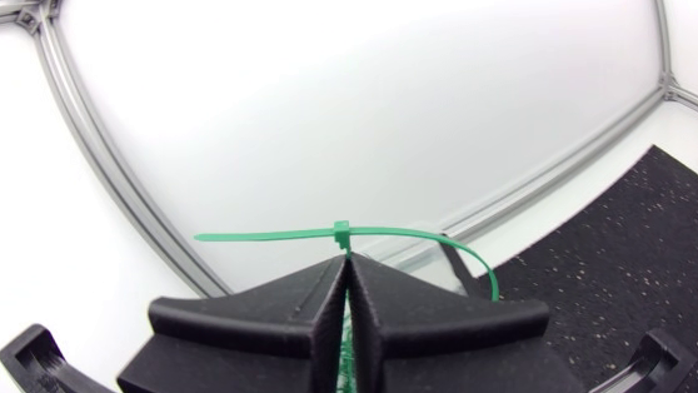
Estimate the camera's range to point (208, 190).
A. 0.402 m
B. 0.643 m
A.
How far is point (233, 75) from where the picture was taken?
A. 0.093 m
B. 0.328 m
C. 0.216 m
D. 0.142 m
B.
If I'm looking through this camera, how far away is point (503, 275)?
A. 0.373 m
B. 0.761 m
A.
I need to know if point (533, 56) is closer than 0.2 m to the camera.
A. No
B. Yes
A.
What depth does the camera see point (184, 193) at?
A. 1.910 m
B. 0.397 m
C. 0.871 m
B.
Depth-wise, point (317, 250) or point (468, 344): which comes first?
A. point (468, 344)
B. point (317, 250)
A.
